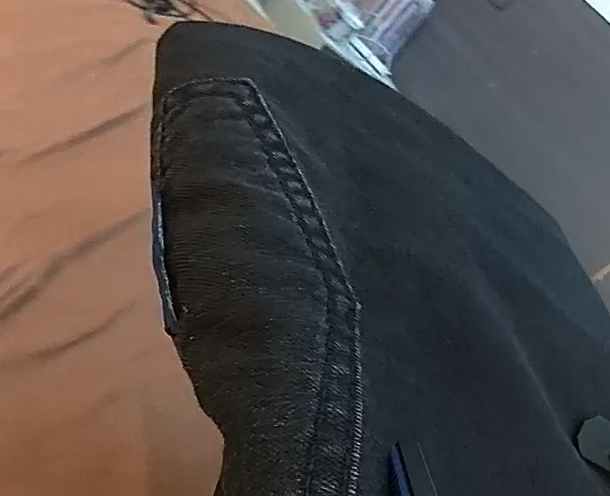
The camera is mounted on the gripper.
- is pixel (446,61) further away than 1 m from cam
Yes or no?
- yes
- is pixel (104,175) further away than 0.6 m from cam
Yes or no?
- no
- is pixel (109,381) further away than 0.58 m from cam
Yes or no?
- no
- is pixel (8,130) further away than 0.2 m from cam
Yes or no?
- yes
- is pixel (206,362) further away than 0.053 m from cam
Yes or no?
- yes
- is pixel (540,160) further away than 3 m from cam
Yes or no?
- no
